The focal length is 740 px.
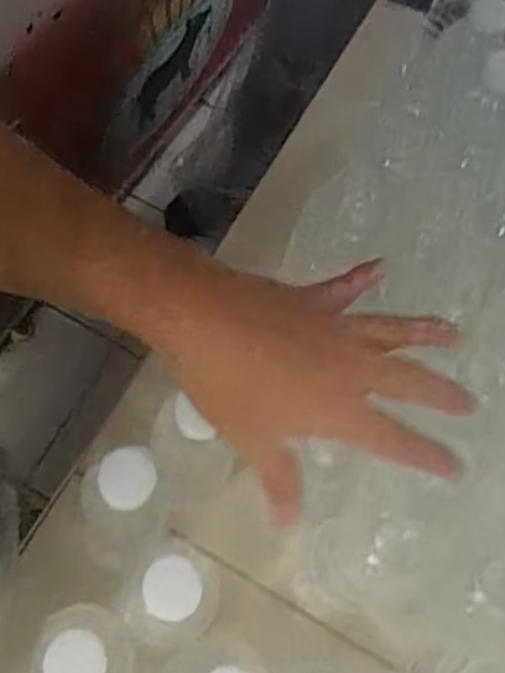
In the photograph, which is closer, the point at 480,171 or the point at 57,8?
the point at 480,171

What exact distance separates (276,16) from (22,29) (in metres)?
0.686

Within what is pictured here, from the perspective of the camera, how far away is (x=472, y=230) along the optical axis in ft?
1.755

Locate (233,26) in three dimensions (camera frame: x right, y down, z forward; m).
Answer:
(-0.040, -0.635, 1.442)

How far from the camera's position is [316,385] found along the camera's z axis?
0.371 metres

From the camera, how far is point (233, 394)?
1.210ft

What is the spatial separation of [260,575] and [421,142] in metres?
0.338

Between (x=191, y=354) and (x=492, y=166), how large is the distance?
317mm

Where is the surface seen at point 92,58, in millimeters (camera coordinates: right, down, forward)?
(-252, -439, 1101)

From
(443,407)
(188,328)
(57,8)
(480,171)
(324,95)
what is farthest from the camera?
(57,8)

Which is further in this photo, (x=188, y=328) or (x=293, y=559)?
(x=293, y=559)

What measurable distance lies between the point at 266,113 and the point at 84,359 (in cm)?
62.4

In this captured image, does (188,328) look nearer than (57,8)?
Yes

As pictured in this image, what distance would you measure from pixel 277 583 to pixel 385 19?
1.880 ft

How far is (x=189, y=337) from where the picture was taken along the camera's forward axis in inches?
14.17

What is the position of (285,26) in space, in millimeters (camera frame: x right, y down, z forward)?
(64, -618, 1410)

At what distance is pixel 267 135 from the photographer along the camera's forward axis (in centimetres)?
140.2

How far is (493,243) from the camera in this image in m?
0.541

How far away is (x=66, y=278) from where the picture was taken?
0.359 meters

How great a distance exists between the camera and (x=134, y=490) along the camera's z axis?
1.363ft

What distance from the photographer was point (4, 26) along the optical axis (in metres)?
0.836

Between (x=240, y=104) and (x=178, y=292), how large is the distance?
114.3cm

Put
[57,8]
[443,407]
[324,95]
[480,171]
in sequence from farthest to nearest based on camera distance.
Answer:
[57,8]
[324,95]
[480,171]
[443,407]
